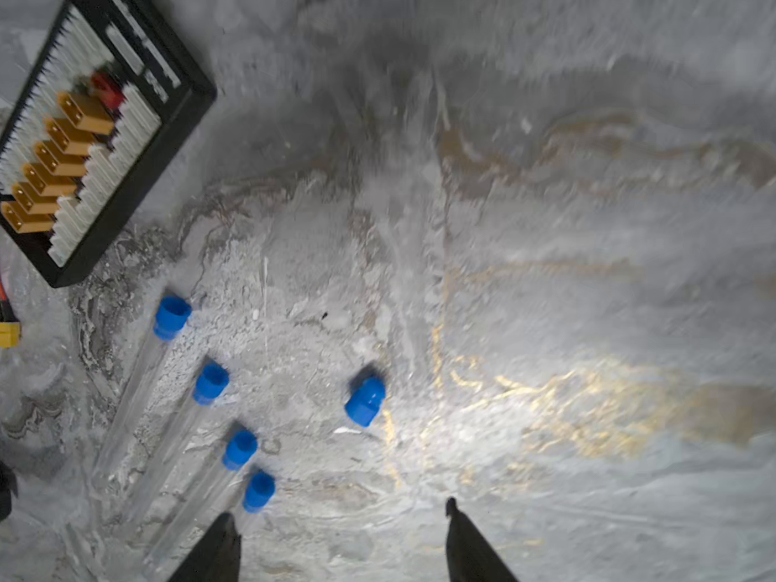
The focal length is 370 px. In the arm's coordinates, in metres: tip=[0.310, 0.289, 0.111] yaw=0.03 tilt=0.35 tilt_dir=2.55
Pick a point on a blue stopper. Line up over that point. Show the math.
Blue stopper: at (366, 402)
Going straight down, the gripper lands at: (408, 378)
Error right in the picture ≈ -0.019 m
Error up in the picture ≈ -0.010 m
Picture right, in the arm's axes = (cos(yaw), sin(yaw)) = (cos(0.03), sin(0.03)) = (1.000, 0.030)
Picture up, in the arm's axes = (-sin(yaw), cos(yaw)) = (-0.030, 1.000)
Move = error right * picture right + error up * picture up = -0.019 * (1.000, 0.030) + (-0.010) * (-0.030, 1.000) = (-0.019, -0.011) m
Goal = tip + move = (0.310, 0.289) + (-0.019, -0.011) = (0.291, 0.278) m
Distance to move = sqrt((-0.019)^2 + (-0.011)^2) = 0.022 m
Already lined up (within 0.02 m)? 0.022 >= 0.02, so no
